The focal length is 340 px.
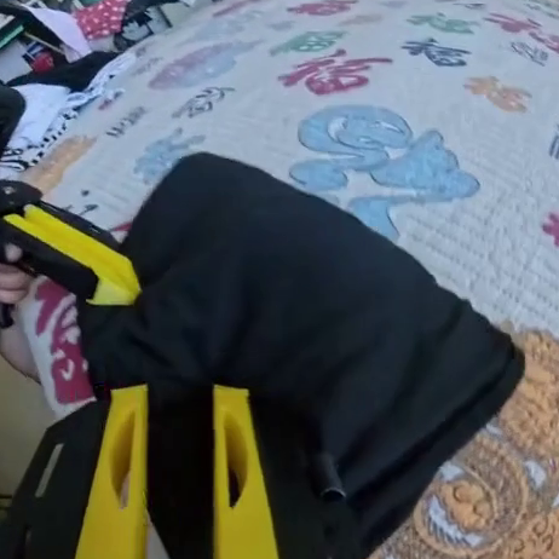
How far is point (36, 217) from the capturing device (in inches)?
7.38

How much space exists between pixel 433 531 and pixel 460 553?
0.057 feet

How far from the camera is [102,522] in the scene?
5.1 cm

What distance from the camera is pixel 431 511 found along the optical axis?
0.13 meters

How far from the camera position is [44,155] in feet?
1.75

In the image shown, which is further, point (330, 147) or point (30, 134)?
point (30, 134)

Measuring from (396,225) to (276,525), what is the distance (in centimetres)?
20.0

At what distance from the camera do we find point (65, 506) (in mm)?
52

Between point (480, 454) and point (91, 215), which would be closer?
point (480, 454)

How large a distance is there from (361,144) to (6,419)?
119.6 centimetres

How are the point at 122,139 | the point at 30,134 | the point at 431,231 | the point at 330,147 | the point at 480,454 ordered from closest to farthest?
the point at 480,454 < the point at 431,231 < the point at 330,147 < the point at 122,139 < the point at 30,134

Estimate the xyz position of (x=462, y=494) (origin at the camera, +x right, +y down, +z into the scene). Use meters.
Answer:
(0.092, 0.087, 0.127)

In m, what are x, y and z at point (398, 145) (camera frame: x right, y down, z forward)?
(0.096, -0.108, 0.268)

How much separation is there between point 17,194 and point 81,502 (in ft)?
0.75

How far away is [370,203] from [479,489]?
7.11 inches

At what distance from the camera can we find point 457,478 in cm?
13.2

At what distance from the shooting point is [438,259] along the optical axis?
20.3 centimetres

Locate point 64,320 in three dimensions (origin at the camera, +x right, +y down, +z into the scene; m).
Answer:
(-0.187, 0.026, 0.259)

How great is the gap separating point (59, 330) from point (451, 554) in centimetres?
32.3

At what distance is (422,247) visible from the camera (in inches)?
8.28

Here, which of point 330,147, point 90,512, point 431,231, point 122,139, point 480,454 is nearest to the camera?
point 90,512

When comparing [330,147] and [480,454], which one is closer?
[480,454]

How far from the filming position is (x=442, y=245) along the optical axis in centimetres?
20.9
